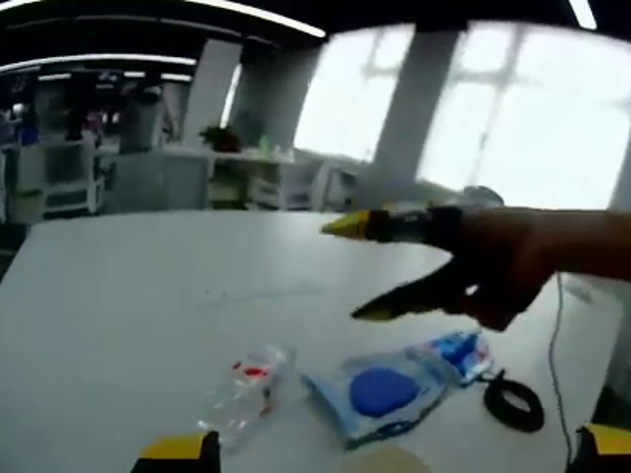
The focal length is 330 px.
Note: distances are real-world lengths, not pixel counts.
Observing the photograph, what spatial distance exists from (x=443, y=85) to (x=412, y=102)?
38.4 cm

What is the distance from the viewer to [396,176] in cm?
321.3

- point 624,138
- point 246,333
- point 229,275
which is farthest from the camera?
point 624,138

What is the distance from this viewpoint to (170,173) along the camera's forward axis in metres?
1.304

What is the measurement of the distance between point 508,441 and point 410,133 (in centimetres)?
313.1

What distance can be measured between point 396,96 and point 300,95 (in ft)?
6.138

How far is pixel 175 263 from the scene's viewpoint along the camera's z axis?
0.682 m

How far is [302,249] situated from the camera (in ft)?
2.992

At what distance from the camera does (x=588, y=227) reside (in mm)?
186

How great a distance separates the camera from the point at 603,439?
2.24 inches

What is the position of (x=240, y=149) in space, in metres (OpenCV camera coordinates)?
(-0.879, -1.002, 3.605)

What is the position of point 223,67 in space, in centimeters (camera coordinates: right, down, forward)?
(-173.5, -296.9, 506.3)

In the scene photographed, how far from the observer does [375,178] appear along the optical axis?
3440 millimetres

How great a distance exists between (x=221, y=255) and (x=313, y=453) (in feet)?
1.802

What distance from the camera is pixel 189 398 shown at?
0.340 metres

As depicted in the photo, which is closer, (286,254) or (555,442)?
(555,442)

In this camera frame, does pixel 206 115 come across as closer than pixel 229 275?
No
